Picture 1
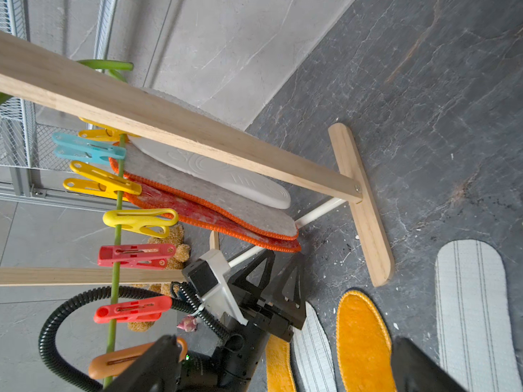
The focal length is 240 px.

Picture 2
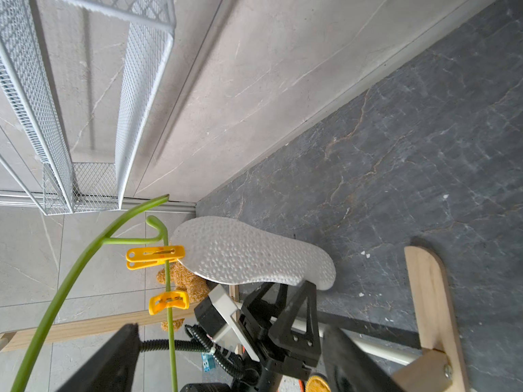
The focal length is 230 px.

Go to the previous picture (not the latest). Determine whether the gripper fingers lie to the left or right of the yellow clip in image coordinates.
Right.
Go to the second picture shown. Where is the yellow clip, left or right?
Left.
